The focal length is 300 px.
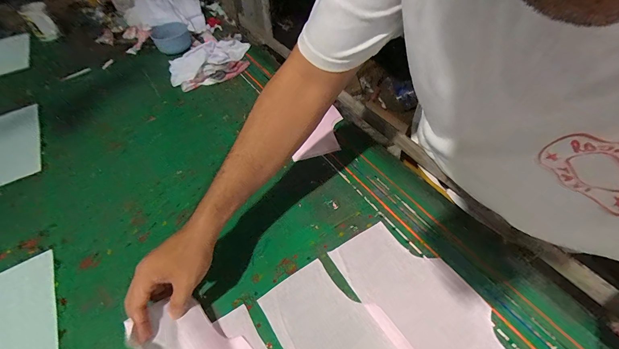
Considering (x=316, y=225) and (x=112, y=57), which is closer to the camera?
(x=316, y=225)

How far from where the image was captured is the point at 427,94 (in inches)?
14.49

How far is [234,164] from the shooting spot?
39.0 cm

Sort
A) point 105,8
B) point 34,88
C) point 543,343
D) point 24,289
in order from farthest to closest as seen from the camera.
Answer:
point 105,8, point 34,88, point 24,289, point 543,343

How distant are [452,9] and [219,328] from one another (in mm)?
456

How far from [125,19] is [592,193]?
46.72 inches

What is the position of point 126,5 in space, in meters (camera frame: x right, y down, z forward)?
(-0.667, -0.617, 1.097)

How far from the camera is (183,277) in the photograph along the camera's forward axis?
1.203 feet

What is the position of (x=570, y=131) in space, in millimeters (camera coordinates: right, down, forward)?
(197, -32, 226)

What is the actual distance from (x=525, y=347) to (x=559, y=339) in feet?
0.15

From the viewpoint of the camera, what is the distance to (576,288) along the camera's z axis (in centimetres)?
41.3

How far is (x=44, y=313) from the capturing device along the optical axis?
0.45 metres

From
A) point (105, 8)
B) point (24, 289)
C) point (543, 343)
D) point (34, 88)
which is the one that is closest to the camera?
point (543, 343)

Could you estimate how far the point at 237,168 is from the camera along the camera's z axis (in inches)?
15.34

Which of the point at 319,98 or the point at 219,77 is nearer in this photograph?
the point at 319,98

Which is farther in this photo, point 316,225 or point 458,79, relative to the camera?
point 316,225

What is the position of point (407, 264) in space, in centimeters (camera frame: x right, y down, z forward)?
(14.9, 13.8, 45.9)

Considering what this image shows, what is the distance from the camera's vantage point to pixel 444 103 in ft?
1.12

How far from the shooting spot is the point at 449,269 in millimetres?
453

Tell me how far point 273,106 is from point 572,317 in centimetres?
48.2

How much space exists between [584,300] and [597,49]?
1.261ft

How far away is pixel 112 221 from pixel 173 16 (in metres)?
0.74

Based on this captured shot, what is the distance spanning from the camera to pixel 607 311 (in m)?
0.39
